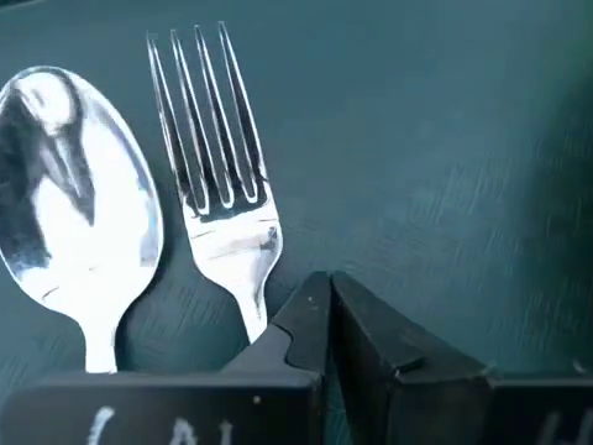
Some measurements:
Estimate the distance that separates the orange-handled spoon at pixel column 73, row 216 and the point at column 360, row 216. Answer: 3.3 inches
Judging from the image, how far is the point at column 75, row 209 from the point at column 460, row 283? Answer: 4.5 inches
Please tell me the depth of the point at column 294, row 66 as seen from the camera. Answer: 5.3 inches
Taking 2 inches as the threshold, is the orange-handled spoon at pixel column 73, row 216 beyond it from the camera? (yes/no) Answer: yes
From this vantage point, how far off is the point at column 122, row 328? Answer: 4.4 inches
